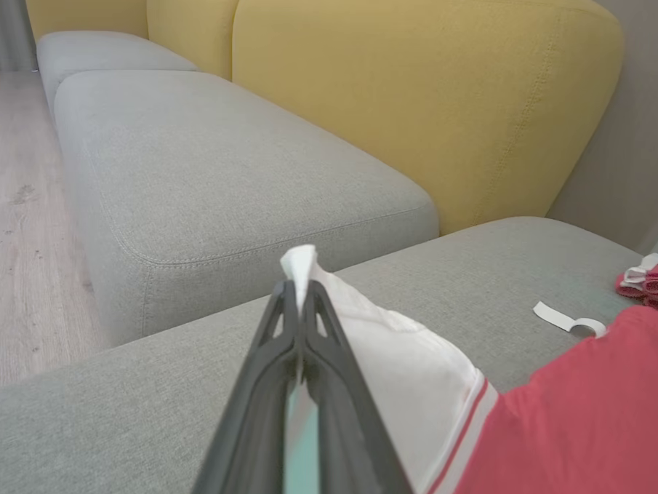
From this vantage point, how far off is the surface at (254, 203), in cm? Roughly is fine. Approximately 49 cm.
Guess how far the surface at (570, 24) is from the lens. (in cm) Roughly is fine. Estimated at 56 cm.
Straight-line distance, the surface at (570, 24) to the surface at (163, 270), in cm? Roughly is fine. roughly 68 cm
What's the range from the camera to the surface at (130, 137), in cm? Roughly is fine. I'd estimate 62 cm.
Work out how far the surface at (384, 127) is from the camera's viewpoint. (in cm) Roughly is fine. About 80 cm.
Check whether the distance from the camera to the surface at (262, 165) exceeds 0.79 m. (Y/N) N
